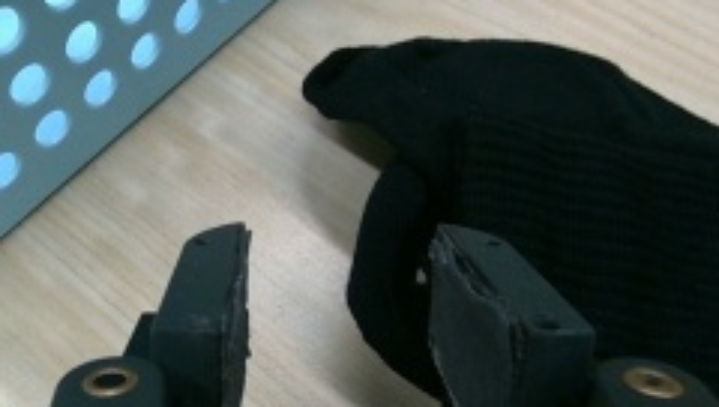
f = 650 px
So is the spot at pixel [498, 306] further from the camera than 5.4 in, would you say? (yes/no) No.
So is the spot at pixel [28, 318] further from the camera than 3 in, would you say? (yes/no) Yes.
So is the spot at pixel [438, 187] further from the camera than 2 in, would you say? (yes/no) Yes.
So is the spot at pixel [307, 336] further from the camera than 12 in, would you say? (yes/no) No.
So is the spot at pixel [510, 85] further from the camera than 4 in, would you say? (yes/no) Yes.
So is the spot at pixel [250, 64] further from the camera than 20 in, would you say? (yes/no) No.
